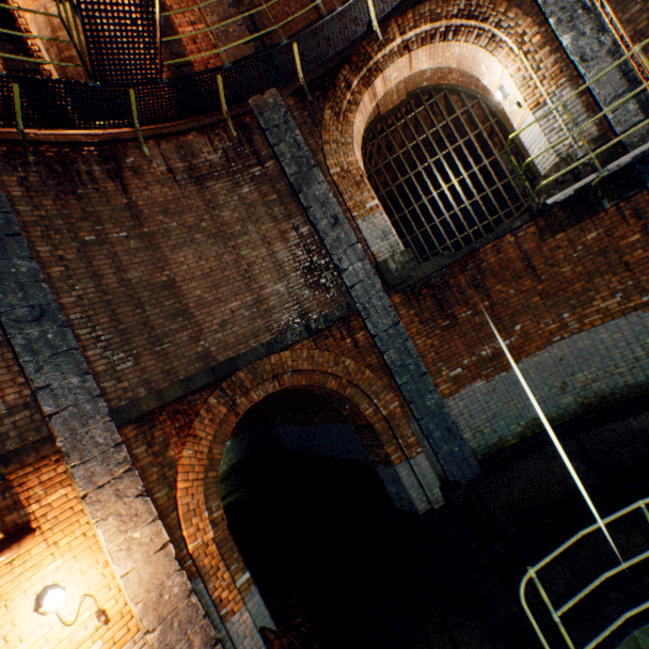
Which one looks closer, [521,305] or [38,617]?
[38,617]

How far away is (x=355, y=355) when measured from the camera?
23.6ft

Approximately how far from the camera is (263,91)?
24.3 ft

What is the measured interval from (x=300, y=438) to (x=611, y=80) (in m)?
13.4

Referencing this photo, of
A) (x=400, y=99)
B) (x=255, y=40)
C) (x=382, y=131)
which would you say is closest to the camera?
(x=255, y=40)

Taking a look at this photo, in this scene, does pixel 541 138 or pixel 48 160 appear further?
pixel 541 138

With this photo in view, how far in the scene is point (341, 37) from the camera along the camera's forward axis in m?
7.18

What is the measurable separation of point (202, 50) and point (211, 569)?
10005mm

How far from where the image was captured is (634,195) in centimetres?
605

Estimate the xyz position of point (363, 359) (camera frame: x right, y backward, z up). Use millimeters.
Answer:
(827, -7202, -742)

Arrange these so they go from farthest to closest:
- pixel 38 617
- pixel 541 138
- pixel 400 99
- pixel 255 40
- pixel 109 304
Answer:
pixel 400 99, pixel 255 40, pixel 541 138, pixel 109 304, pixel 38 617

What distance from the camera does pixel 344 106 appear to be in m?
7.57

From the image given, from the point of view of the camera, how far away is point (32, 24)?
6942 millimetres

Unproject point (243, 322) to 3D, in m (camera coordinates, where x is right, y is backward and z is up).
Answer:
(-1.58, -6.72, 0.02)

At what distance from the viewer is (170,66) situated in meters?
7.28

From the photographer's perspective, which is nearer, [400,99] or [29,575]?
[29,575]

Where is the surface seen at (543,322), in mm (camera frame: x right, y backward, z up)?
(4466, -6921, 24)

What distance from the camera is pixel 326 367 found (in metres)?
6.88

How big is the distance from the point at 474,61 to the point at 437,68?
2.01 m

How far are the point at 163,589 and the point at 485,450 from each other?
6.19 meters

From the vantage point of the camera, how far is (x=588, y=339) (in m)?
6.69

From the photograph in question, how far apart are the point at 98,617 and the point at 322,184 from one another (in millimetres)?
7831

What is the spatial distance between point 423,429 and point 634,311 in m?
4.50
